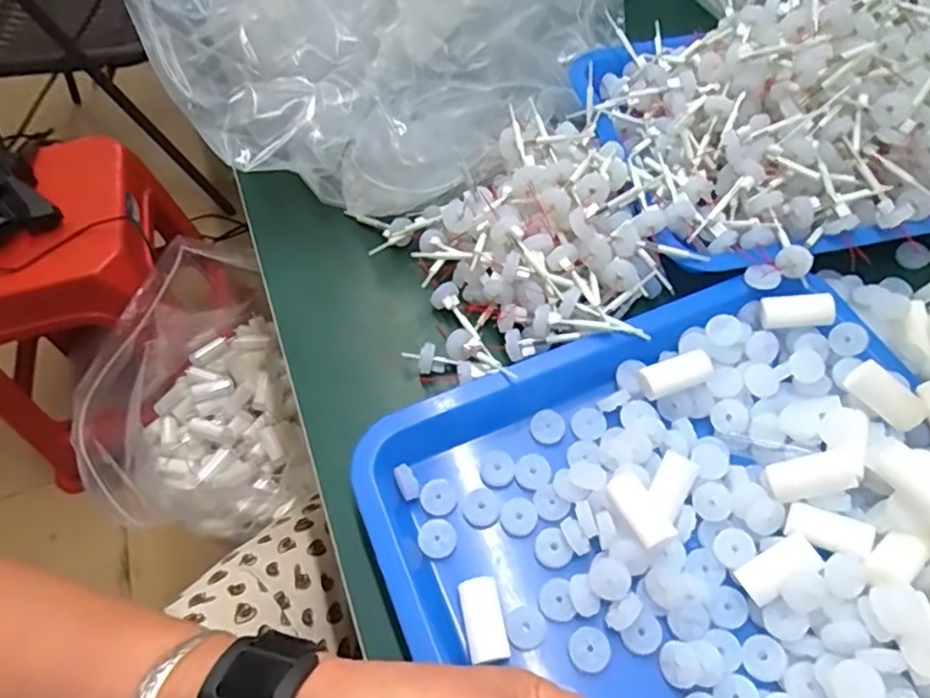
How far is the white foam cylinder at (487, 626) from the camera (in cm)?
32.6
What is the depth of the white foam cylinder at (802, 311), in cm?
39.7
